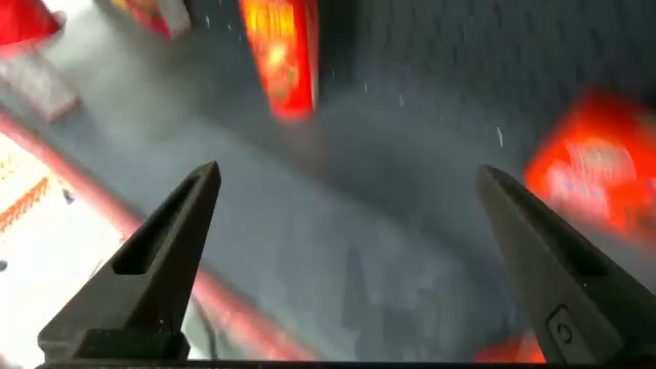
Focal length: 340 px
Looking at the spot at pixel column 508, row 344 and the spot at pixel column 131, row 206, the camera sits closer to the spot at pixel column 508, row 344.
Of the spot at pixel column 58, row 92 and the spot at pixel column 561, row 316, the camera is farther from the spot at pixel column 58, row 92.
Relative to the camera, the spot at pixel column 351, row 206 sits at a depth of 0.38m.
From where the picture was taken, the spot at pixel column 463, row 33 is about 0.35m away.
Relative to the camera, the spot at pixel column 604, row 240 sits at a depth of 0.33m.
